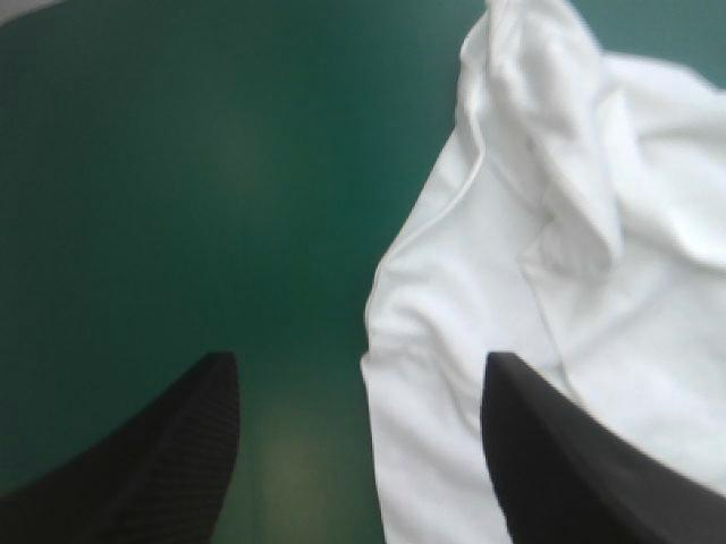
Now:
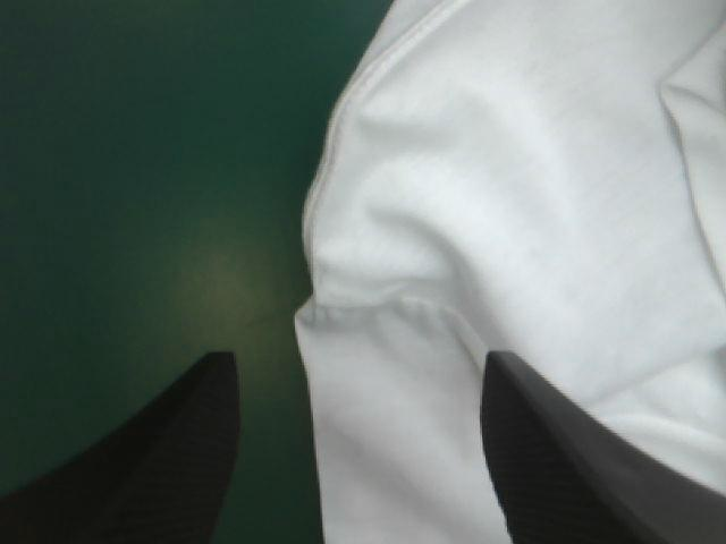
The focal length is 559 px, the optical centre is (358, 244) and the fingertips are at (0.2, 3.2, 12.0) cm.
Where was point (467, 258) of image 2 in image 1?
[438, 329]
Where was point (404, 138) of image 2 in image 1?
[406, 277]
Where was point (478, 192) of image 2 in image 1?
[440, 299]
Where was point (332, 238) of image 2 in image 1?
[377, 317]
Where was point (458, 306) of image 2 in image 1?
[436, 355]
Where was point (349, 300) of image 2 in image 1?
[386, 347]
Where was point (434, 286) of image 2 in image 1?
[424, 340]
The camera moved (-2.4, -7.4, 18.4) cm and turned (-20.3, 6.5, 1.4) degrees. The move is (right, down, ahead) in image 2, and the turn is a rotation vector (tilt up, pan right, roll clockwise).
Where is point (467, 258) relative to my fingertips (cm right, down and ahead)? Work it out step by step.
In image 1: (438, 329)
Lens distortion: small
With the camera's turn undone = (438, 329) rotated by (20.3, -6.5, -1.4) degrees = (373, 127)
Disparity in y = 127 - 258 = -131 px
Pixels from centre = 127 - 244 = -117 px
Depth = (focal length × move down - pixels from centre × move ahead) / disparity = (559 × (-7.4) - (-117) × 18.4) / (-131) = (-4136.6 - (-2152.8)) / (-131) = -1983.8 / (-131) = 15.1 cm
Right of the camera = (x - centre x) × depth / focal length = (467 - 358) × 15.1 / 559 = 2.9 cm
Down from the camera = (y - centre y) × depth / focal length = (258 - 244) × 15.1 / 559 = 0.4 cm
Offset = (right, down, depth) - fingertips = (2.9, 0.4, 15.1) - (0.2, 3.2, 12.0) = (2.7, -2.8, 3.1) cm
Is that point where the fingertips would close? no
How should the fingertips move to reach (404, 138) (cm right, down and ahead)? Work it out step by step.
In image 1: (406, 277)
Lens distortion: small
With the camera's turn undone = (406, 277) rotated by (20.3, -6.5, -1.4) degrees = (341, 74)
Disparity in y = 74 - 138 = -64 px
Pixels from centre = 74 - 244 = -170 px
Depth = (focal length × move down - pixels from centre × move ahead) / disparity = (559 × (-7.4) - (-170) × 18.4) / (-64) = (-4136.6 - (-3128)) / (-64) = -1008.6 / (-64) = 15.8 cm
Right of the camera = (x - centre x) × depth / focal length = (404 - 358) × 15.8 / 559 = 1.3 cm
Down from the camera = (y - centre y) × depth / focal length = (138 - 244) × 15.8 / 559 = -3.0 cm
Offset = (right, down, depth) - fingertips = (1.3, -3.0, 15.8) - (0.2, 3.2, 12.0) = (1.1, -6.2, 3.8) cm
Is that point where the fingertips would close? no
